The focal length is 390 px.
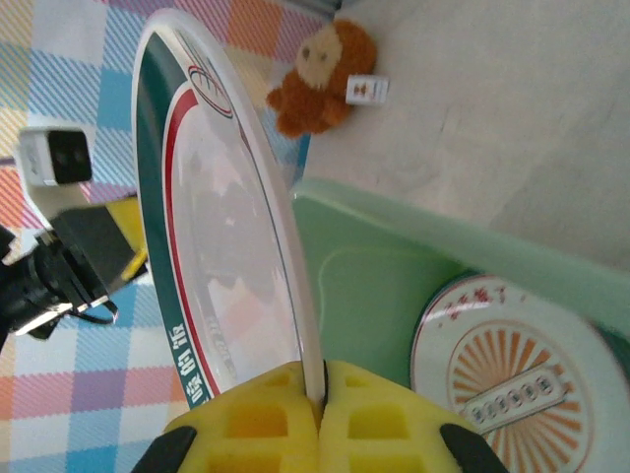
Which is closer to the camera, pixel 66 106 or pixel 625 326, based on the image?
pixel 625 326

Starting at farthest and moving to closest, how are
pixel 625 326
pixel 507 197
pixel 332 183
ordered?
pixel 507 197
pixel 332 183
pixel 625 326

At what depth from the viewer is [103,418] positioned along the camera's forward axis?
734mm

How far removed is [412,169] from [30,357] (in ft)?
2.245

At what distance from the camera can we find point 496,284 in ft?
0.952

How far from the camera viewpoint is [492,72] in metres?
0.364

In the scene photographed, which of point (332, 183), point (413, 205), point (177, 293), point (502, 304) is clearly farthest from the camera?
point (413, 205)

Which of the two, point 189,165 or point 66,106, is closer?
point 189,165

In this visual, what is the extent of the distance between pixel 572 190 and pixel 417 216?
0.638 feet

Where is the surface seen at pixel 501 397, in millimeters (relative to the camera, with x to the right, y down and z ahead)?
(143, 119, 286)

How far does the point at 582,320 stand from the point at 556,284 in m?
0.155

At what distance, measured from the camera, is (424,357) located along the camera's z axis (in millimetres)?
352

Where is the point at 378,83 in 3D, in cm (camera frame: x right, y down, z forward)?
(8.8, -20.0, 49.9)

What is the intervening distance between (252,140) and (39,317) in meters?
0.332

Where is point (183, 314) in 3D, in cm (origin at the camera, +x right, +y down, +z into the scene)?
(-6.7, 4.1, 20.5)

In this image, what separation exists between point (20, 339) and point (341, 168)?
59.5cm

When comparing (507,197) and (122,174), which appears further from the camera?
(122,174)

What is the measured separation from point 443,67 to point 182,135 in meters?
0.359

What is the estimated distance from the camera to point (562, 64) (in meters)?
0.307

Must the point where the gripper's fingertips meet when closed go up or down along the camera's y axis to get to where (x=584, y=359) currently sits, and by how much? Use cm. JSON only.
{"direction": "down", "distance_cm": 3.9}

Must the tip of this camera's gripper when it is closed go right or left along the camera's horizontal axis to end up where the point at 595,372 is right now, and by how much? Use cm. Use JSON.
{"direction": "right", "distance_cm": 16.8}

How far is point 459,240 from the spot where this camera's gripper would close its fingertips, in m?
0.084

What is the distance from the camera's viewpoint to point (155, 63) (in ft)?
0.466

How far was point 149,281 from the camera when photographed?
27.39 inches

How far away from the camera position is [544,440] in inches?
10.08

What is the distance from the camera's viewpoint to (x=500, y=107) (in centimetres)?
35.3

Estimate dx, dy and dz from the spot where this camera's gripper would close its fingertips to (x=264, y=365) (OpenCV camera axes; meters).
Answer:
(-0.021, 0.019, 0.071)
